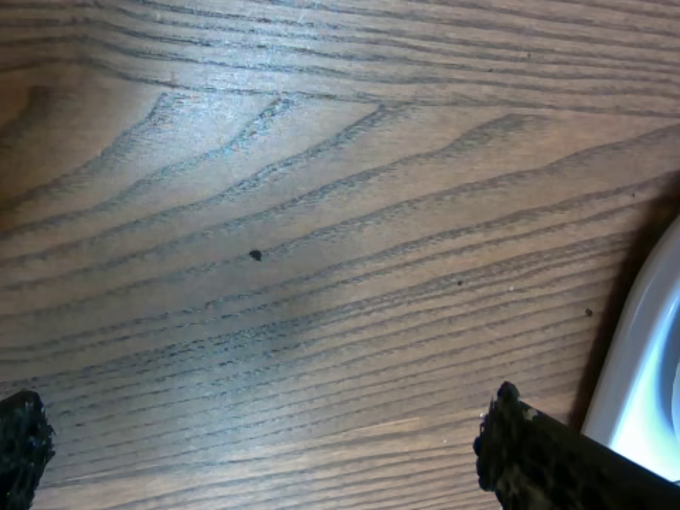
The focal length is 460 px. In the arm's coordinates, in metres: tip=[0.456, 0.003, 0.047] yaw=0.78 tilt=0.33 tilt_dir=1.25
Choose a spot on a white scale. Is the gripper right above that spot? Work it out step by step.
White scale: pixel (658, 405)
Going straight down, the gripper lands at: (220, 312)
Offset right in the image ≈ 0.189 m
Offset up in the image ≈ -0.060 m
Image right, in the arm's axes = (cos(yaw), sin(yaw)) = (cos(0.78), sin(0.78)) = (0.711, 0.703)
Image up, in the arm's axes = (-sin(yaw), cos(yaw)) = (-0.703, 0.711)
Move = offset right × image right + offset up × image up = 0.189 × (0.711, 0.703) + (-0.060) × (-0.703, 0.711) = (0.177, 0.090) m
Goal = tip + move = (0.456, 0.003) + (0.177, 0.090) = (0.633, 0.093) m
Distance to move = √(0.177² + 0.090²) = 0.199 m
Lined up (within 0.02 m)? 0.199 ≥ 0.02, so no
